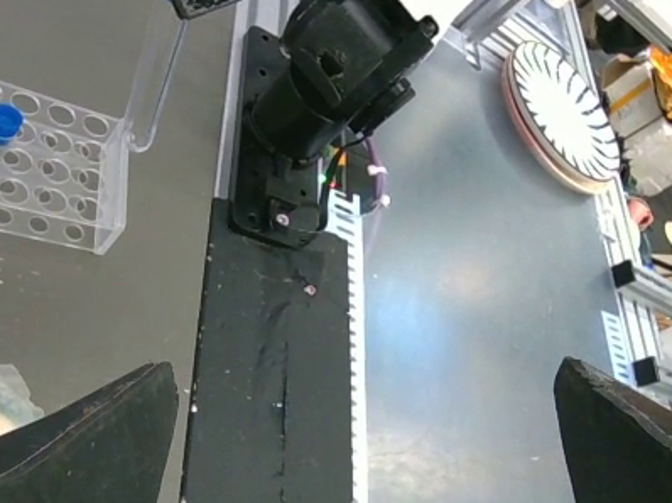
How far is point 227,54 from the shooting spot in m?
0.535

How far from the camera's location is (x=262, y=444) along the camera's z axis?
1.302ft

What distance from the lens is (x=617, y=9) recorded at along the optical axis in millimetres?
1258

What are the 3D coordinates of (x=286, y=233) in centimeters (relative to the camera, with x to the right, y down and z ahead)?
(-3.5, -1.2, 47.6)

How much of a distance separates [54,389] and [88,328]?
0.039 metres

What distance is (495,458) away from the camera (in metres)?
0.517

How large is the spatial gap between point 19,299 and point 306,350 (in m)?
0.181

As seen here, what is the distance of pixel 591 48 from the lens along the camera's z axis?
1368 mm

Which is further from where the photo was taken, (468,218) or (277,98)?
(468,218)

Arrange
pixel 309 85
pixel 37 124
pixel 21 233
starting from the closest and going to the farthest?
pixel 21 233 < pixel 37 124 < pixel 309 85

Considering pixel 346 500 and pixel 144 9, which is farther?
pixel 144 9

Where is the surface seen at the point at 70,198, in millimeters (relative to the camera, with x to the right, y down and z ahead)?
(-156, -31, 395)

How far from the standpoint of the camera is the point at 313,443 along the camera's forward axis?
41.9 centimetres

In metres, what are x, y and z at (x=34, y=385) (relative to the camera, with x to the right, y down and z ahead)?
(-0.153, 0.069, 0.336)

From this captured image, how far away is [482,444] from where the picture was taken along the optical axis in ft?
1.687

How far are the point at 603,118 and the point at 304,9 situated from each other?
637 mm

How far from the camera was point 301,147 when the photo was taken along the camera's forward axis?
0.488 metres

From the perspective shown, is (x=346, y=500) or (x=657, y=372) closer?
(x=346, y=500)

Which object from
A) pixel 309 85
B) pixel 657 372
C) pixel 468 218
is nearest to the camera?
pixel 309 85

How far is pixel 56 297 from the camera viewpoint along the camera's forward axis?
1.194 feet

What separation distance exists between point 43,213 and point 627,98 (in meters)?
3.313

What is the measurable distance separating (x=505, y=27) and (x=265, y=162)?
1.777 feet

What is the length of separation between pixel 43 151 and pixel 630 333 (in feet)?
2.097
